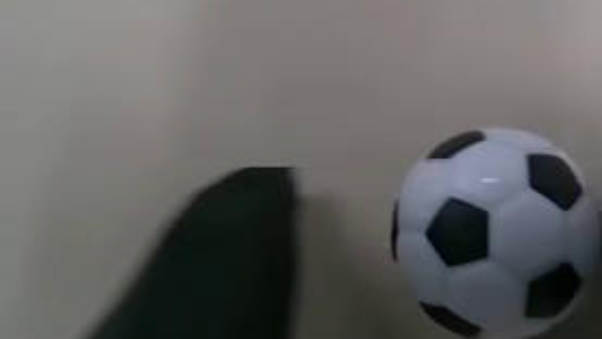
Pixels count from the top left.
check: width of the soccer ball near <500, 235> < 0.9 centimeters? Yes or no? no
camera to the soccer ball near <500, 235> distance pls 0.085 meters
